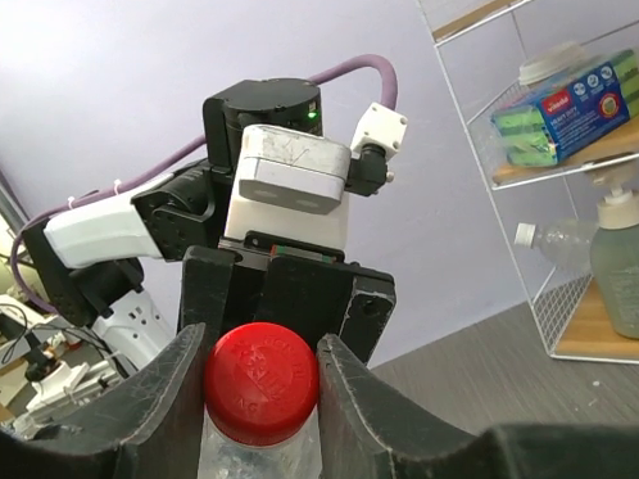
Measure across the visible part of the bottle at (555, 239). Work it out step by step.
True size ~ 5.1 cm
Edge pixels: (551, 261), (559, 221)
Size in the image = sqrt((559 - 551)**2 + (261 - 221)**2) = 41 px
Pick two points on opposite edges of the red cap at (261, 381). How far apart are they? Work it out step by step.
True size ~ 3.0 cm
Edge pixels: (261, 322), (261, 444)
Size in the image = 444 - 322 = 122 px
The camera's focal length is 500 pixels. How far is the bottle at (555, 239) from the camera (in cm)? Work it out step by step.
Depth = focal length * true size / size in the image = 500 * 5.1 / 41 = 62.2 cm
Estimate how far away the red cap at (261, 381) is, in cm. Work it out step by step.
Depth = focal length * true size / size in the image = 500 * 3.0 / 122 = 12.3 cm
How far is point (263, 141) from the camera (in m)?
0.197
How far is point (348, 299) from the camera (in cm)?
23.3
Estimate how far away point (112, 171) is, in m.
0.790
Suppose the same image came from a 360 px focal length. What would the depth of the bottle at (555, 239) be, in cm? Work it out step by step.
Depth = focal length * true size / size in the image = 360 * 5.1 / 41 = 44.8 cm
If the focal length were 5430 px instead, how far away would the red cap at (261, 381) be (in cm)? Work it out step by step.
Depth = focal length * true size / size in the image = 5430 * 3.0 / 122 = 133.5 cm
